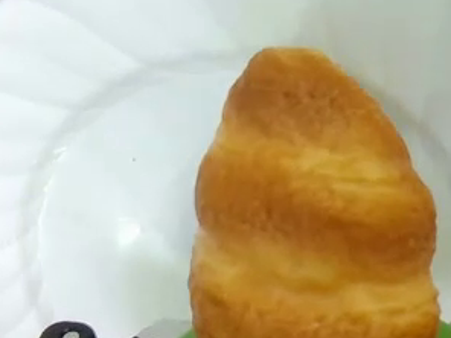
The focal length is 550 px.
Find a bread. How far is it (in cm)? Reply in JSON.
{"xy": [316, 257], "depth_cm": 9.2}
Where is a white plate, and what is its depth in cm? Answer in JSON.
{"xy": [73, 157], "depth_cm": 15.3}
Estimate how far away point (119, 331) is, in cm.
17.0
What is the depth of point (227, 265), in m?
0.096
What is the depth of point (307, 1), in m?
0.132
